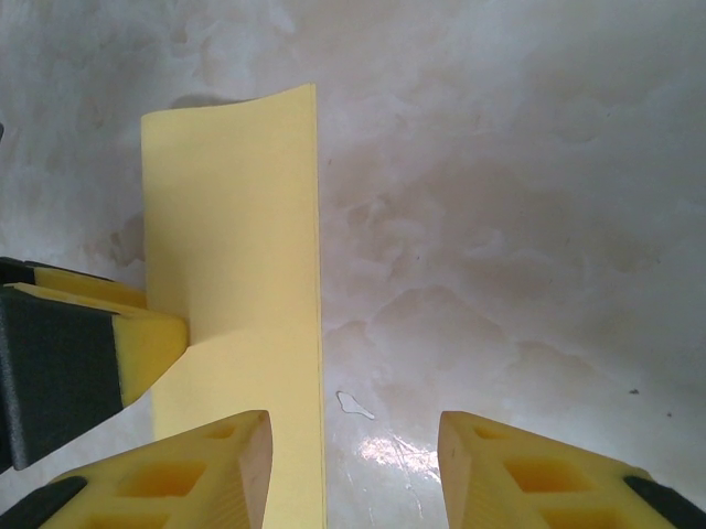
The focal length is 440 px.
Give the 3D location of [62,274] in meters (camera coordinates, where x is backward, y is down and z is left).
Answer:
(-0.202, 0.003, 0.137)

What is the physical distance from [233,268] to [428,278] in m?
0.09

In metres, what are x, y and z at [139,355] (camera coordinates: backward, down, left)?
(-0.161, 0.032, 0.080)

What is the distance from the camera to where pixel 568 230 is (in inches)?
4.45

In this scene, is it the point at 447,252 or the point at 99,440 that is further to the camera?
the point at 99,440

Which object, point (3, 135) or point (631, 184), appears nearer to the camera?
point (631, 184)

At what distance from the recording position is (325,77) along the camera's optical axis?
0.16 metres

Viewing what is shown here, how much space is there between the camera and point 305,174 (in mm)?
164

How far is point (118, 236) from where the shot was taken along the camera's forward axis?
0.808ft

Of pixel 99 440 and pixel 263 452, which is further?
pixel 99 440

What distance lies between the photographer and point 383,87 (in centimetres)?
14.4

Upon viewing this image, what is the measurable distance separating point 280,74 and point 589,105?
113mm

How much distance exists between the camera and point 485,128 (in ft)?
0.41

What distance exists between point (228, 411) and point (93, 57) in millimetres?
224

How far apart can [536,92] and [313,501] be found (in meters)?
0.16

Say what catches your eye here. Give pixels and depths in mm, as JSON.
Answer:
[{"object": "table", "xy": [381, 450], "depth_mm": 149}]

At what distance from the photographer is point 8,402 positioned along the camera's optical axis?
0.14 m

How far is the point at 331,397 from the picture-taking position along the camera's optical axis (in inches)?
6.34
